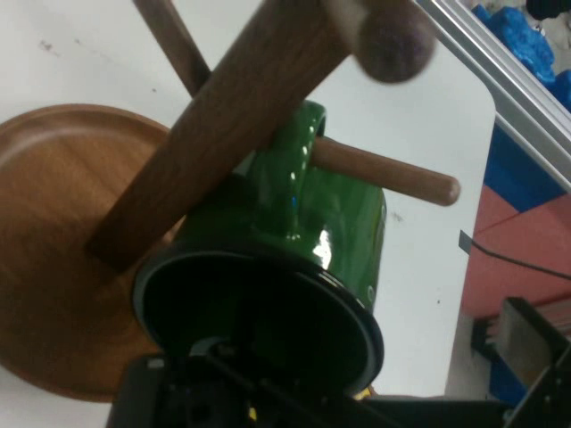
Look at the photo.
Query: Which object lies further away from the lens, point (473, 326) or the green mug near (303, 242)?
A. point (473, 326)
B. the green mug near (303, 242)
Result: A
Query: In terms of distance from the camera, by what margin does point (515, 56) exceed point (182, 123)?
A. 61 cm
B. 43 cm
Result: A
Query: Assess if point (131, 36) is at a larger distance from the camera than point (238, 227).
A. Yes
B. No
Result: A
